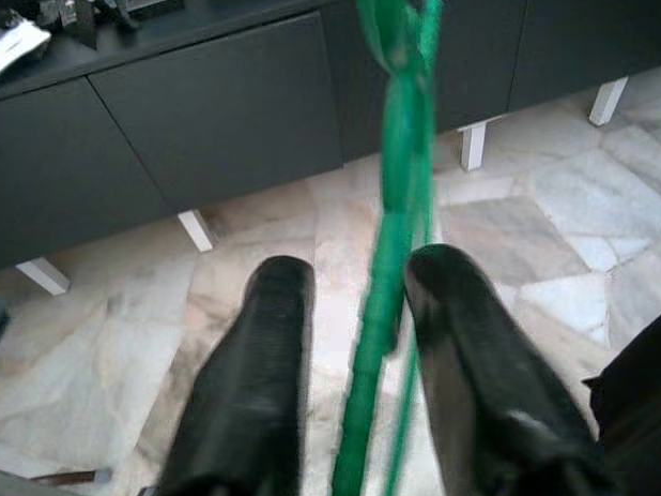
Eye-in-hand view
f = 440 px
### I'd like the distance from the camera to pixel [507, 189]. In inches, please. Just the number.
42.3

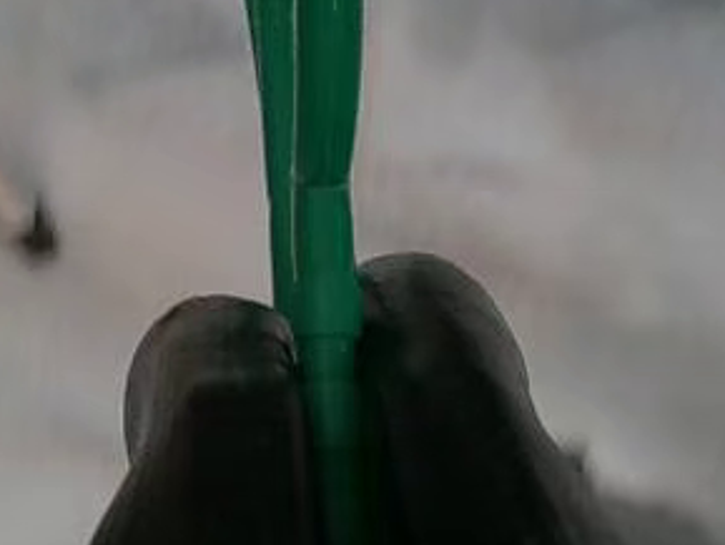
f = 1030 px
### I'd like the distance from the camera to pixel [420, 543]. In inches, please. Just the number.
2.5

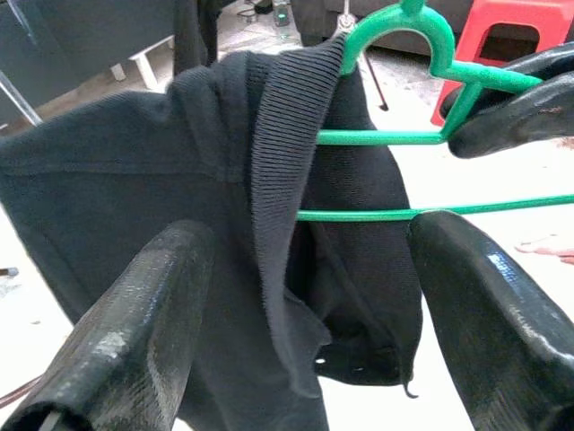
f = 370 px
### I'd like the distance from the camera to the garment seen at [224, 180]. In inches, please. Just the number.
5.3

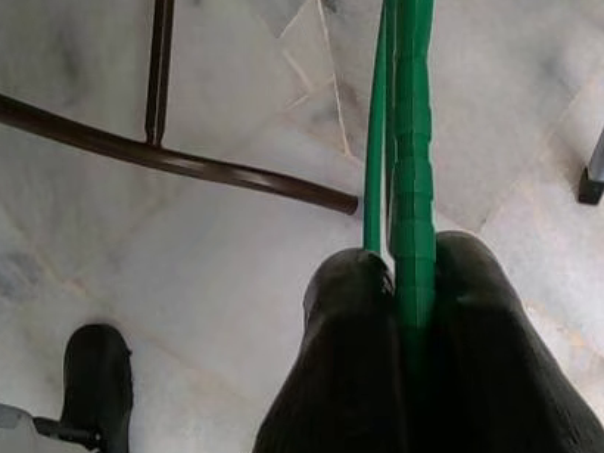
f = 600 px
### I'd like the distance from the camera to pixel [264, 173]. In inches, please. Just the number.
22.5

